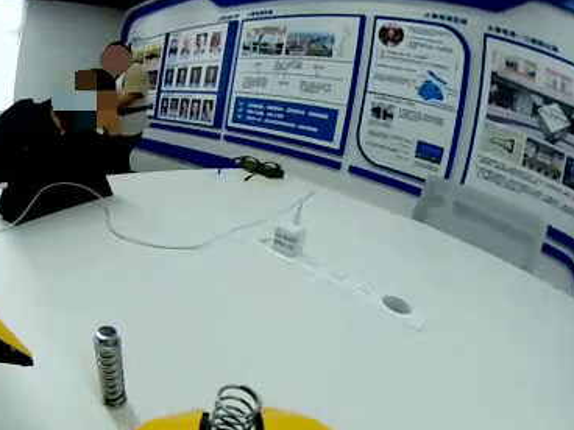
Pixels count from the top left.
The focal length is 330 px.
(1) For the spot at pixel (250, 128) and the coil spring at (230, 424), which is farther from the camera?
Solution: the spot at pixel (250, 128)
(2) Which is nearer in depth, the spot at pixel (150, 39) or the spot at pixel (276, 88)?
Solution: the spot at pixel (276, 88)
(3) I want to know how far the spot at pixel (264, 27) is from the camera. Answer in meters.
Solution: ~2.49 meters
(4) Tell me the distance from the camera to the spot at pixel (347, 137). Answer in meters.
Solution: ~2.25 meters
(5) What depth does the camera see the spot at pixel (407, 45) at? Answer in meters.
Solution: ~1.87 meters
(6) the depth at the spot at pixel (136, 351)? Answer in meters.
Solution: ~0.21 meters
